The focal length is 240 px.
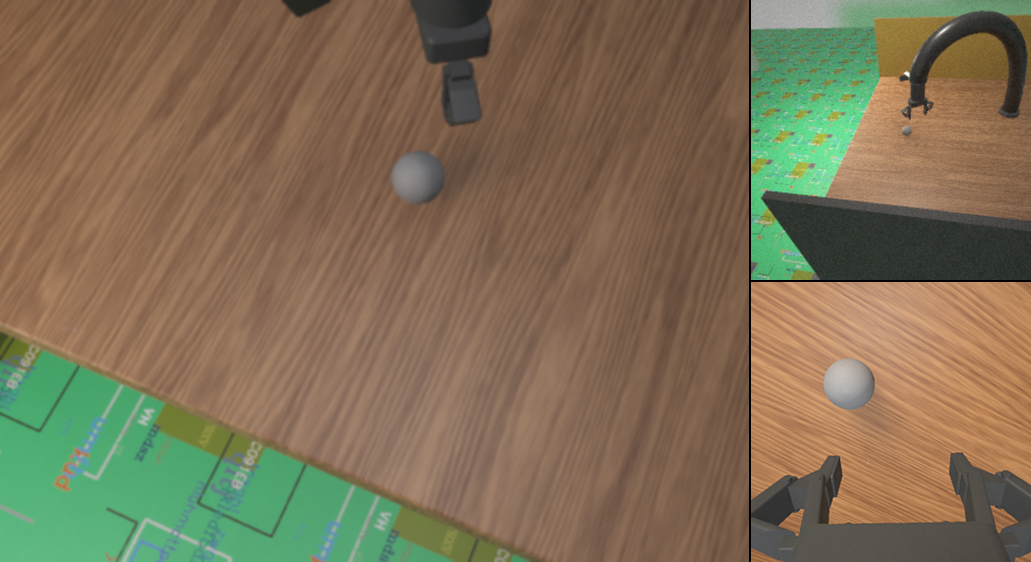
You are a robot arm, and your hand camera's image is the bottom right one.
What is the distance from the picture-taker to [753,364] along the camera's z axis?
218mm

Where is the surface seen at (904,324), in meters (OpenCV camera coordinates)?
(0.011, -0.082, 0.204)

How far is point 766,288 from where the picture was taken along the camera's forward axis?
0.191m

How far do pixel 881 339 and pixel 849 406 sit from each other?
0.065 meters

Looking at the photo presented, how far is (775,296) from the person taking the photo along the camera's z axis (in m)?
0.193

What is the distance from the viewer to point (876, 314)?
20.0 centimetres

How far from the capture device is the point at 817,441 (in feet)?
0.838

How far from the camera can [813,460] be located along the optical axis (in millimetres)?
266

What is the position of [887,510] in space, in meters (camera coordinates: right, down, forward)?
(-0.004, 0.111, 0.302)

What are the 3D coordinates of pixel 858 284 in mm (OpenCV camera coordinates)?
(-25, -108, 191)

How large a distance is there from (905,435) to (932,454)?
0.038 meters

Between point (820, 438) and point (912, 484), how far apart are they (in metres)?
0.117

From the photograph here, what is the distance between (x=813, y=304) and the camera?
196 mm

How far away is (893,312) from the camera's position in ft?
0.656

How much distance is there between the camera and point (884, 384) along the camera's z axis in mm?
228

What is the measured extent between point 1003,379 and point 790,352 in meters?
0.194
